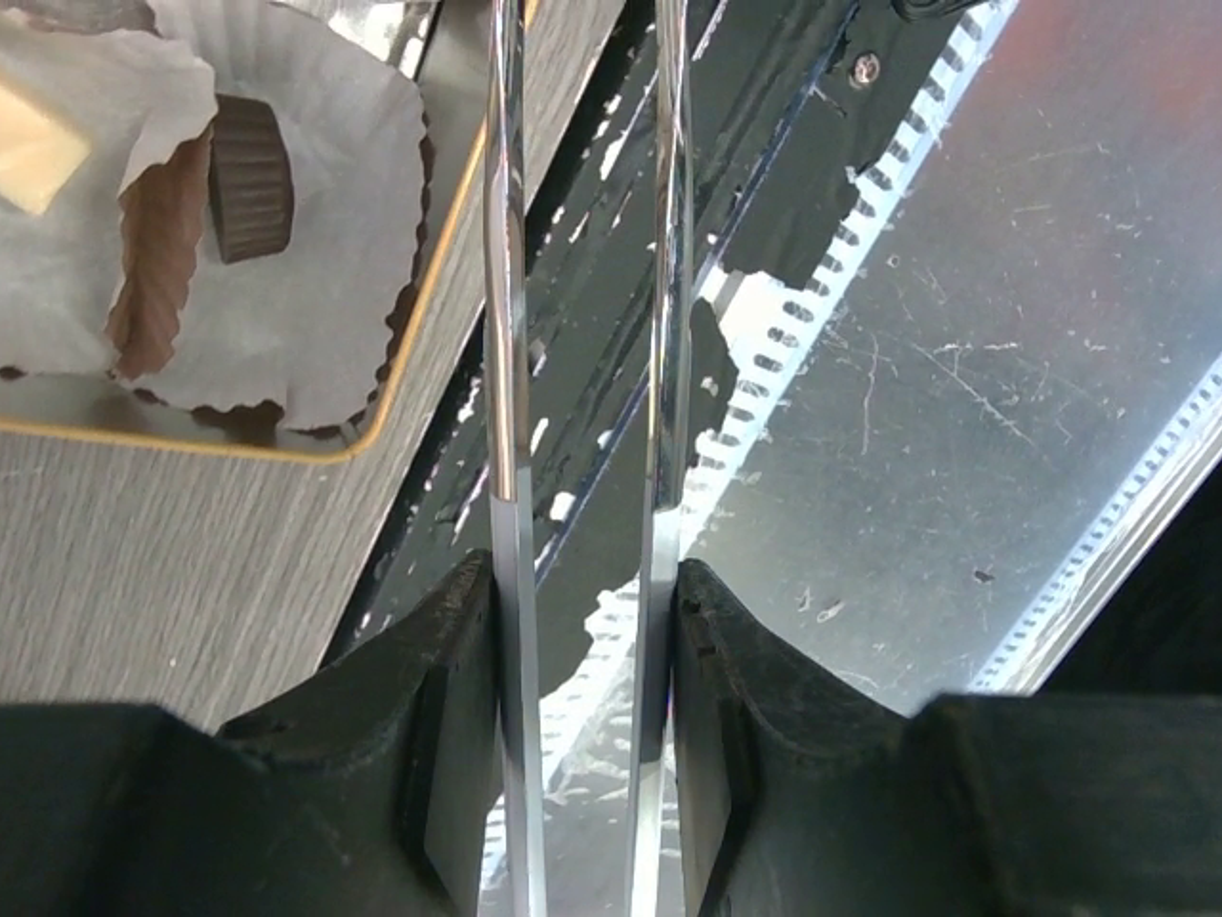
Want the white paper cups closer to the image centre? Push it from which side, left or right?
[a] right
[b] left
b
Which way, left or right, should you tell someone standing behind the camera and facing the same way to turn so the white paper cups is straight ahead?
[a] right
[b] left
b
